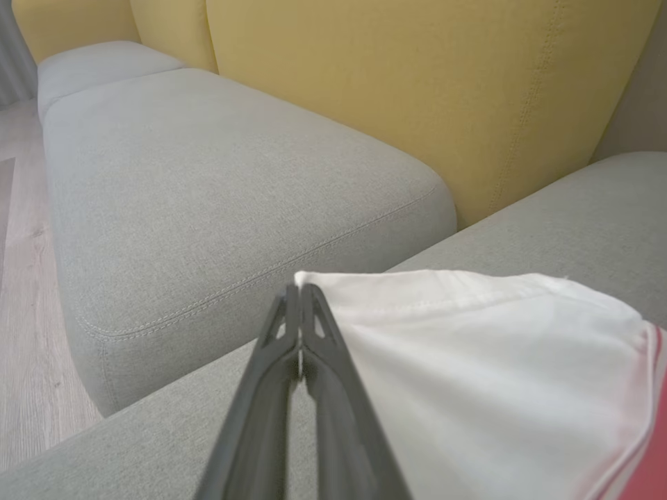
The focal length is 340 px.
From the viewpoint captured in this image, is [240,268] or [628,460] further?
[240,268]

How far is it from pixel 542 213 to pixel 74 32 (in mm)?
2476

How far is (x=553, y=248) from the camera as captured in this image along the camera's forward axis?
342 millimetres

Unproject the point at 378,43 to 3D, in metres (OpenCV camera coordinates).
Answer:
(0.077, -0.360, 0.610)

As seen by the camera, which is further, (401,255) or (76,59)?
(76,59)

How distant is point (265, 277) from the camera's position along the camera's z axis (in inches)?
15.11

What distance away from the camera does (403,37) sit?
1.862ft

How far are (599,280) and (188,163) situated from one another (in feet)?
1.720

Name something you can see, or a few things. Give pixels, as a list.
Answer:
- white sleeve (478, 376)

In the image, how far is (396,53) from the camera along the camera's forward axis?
589mm

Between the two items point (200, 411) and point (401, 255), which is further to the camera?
point (401, 255)

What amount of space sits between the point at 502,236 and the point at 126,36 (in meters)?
2.407

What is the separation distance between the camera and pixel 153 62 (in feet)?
4.072

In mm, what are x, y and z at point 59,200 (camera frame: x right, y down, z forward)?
(-445, -83, 504)

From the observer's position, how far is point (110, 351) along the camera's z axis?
317 millimetres

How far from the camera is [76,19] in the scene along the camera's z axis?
5.707 feet

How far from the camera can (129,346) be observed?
318 millimetres

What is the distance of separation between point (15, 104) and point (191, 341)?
3174mm
